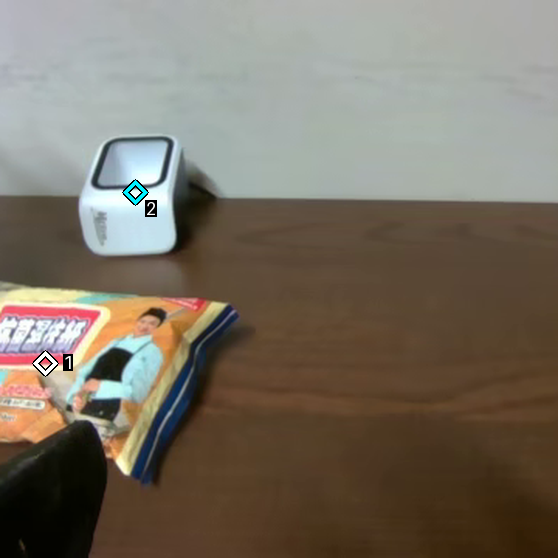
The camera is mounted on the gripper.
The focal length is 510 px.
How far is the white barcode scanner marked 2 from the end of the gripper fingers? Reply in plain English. About 44.0 cm.
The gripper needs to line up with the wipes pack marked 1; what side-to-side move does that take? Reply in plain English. Roughly 18.6 cm to the left for the wipes pack marked 1.
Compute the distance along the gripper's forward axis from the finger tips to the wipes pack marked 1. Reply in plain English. 18.1 cm along the approach axis.
